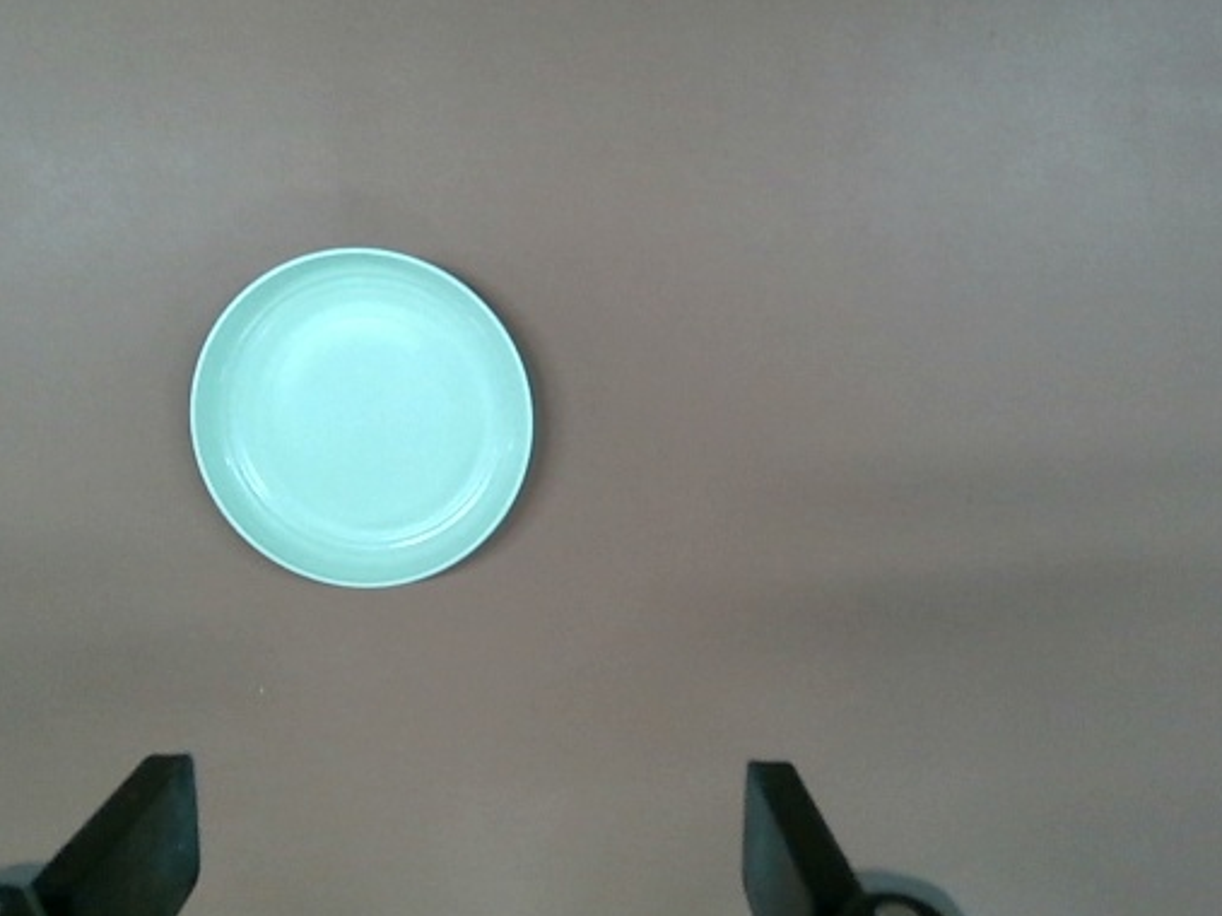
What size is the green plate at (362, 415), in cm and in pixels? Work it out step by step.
Actual size: about 20.0 cm
Edges: (191, 418), (533, 418)
Size in pixels = 533 - 191 = 342 px
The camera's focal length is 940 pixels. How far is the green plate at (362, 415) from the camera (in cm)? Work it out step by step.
Distance = focal length * actual size / size in pixels = 940 * 20.0 / 342 = 55.0 cm
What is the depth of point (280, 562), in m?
0.58
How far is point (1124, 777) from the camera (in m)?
0.59
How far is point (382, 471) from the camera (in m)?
0.56
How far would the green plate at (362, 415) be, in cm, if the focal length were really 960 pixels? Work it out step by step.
Distance = focal length * actual size / size in pixels = 960 * 20.0 / 342 = 56.1 cm
